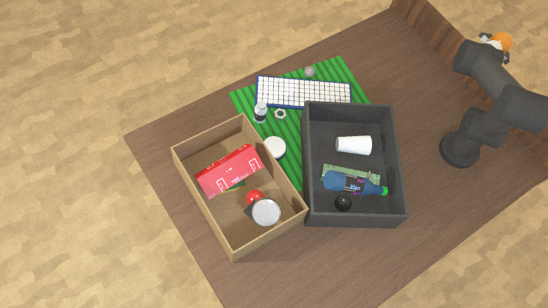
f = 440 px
What depth would a depth sensor at the camera report for the spot at pixel (85,138)?
=> Roughly 2.42 metres.
How far off is the cup at pixel (354,144) from whoever took this picture?
=> Roughly 1.48 metres.
What's the camera depth reading for the bottle at pixel (260,112)?
=> Roughly 1.49 metres.
How far does the camera sit from the ball at pixel (309,71)?
=> Roughly 1.62 metres.
Compute the depth of the spot at pixel (305,41) in camera coordinates.
=> Roughly 2.89 metres.
Say how far the bottle at pixel (260,112) is from the spot at pixel (26,280).
=> Roughly 1.46 metres.
What's the depth to the spot at pixel (518,93)?
=> Roughly 1.17 metres.
Which is the far one, the spot at pixel (182,53) or the spot at pixel (187,258)?
=> The spot at pixel (182,53).
